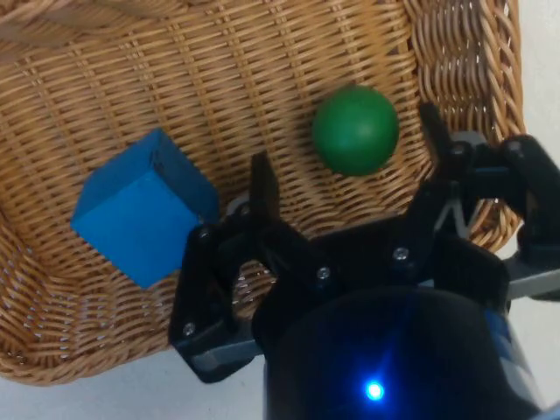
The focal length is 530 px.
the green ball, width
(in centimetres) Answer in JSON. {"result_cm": 4.3}
